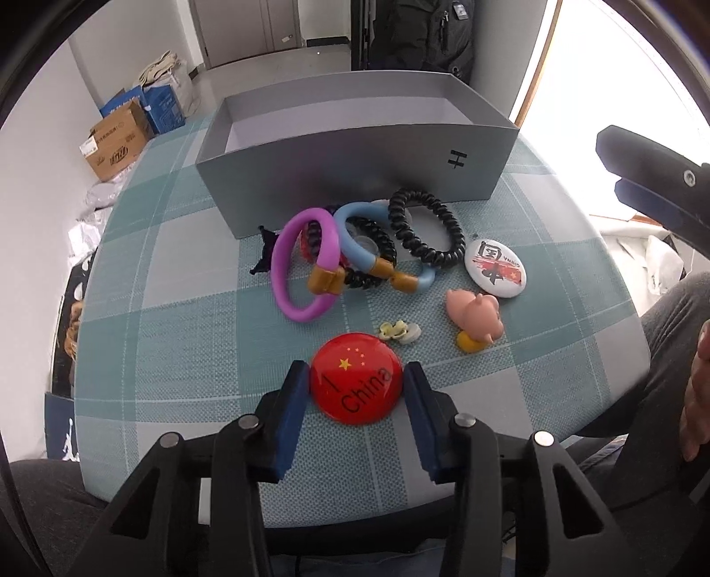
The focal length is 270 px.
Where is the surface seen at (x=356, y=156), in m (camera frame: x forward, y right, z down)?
(0.124, 0.001, -0.074)

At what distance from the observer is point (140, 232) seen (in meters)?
0.164

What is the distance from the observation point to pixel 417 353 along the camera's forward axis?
0.128m

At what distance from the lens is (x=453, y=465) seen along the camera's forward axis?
0.204 ft

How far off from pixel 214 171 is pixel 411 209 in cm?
11.9

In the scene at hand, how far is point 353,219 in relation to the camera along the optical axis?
0.144 metres

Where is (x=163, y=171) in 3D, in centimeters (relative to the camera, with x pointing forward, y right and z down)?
(19.5, -18.6, -12.8)

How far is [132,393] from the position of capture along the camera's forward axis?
0.116 meters

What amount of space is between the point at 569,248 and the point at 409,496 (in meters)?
0.195

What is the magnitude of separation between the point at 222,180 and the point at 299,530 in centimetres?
17.3

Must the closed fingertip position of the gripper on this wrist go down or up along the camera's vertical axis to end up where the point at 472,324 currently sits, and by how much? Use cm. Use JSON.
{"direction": "up", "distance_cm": 2.5}

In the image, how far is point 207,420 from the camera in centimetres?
11.4

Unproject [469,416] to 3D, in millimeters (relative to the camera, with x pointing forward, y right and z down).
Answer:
(76, 36, 36)

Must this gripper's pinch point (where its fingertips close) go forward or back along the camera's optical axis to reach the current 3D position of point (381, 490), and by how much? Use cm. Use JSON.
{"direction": "back", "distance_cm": 3.0}

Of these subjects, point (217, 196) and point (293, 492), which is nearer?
point (293, 492)

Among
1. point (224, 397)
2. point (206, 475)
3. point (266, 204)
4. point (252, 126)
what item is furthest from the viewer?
point (252, 126)

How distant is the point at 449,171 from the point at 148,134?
116.0 cm

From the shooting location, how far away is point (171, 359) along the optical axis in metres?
0.126

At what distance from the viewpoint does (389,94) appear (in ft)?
0.554

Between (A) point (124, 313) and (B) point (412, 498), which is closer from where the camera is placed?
(B) point (412, 498)

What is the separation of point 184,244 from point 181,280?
29 millimetres

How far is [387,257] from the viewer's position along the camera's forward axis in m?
0.141

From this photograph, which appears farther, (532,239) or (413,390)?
(532,239)

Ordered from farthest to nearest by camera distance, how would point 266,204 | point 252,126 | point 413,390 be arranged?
point 252,126
point 266,204
point 413,390

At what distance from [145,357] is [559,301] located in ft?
0.845

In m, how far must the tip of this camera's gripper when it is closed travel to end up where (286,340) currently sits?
0.037

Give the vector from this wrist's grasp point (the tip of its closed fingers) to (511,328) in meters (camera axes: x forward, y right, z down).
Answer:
(0.002, 0.087, -0.021)
